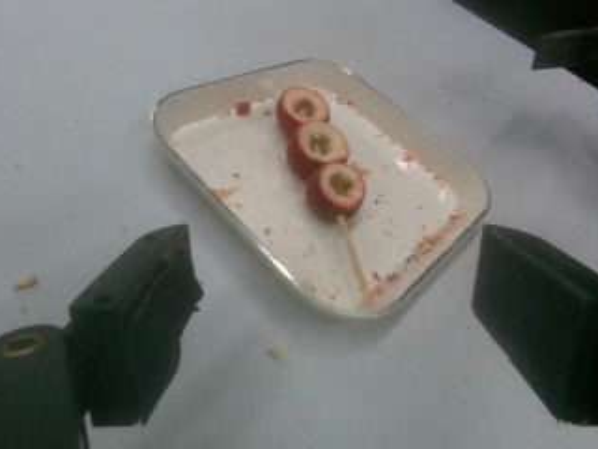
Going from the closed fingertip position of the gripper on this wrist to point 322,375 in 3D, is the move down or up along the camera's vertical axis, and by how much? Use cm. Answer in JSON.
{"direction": "down", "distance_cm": 5.1}

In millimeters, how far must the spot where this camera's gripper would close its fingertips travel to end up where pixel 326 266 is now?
73

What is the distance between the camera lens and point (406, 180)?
0.796ft

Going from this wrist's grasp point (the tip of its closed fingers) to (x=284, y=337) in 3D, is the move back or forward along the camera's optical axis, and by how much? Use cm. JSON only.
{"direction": "forward", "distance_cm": 4.7}

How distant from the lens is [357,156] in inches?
9.57

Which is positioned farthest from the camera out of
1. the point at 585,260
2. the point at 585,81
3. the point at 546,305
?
the point at 585,81

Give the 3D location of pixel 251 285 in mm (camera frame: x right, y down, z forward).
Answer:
(-20, 26, 170)

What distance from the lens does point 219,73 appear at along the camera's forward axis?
26.0 centimetres

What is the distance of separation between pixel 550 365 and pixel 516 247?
0.022 m

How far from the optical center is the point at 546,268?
0.072m

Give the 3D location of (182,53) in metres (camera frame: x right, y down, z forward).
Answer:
(-0.076, -0.111, 0.261)

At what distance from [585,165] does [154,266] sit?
37.6cm

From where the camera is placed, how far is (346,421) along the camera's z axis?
0.479 feet

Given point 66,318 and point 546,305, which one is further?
point 66,318

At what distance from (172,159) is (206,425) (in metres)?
0.112

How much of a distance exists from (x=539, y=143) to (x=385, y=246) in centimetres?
21.5

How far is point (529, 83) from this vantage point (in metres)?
0.411

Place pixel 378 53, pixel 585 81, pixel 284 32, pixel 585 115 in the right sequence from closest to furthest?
pixel 284 32 → pixel 378 53 → pixel 585 115 → pixel 585 81

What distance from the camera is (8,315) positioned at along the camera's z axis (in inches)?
5.28

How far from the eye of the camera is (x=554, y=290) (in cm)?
7.0

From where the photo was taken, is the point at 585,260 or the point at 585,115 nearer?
the point at 585,260

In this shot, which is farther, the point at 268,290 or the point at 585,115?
the point at 585,115

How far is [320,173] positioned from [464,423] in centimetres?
12.0

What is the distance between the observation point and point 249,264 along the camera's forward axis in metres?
0.176

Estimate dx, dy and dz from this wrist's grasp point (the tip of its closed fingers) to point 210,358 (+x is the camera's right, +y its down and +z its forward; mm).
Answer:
(-41, 42, 33)

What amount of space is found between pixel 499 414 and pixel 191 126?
0.198m

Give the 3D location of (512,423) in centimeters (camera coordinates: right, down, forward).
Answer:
(8.8, 8.2, 16.6)
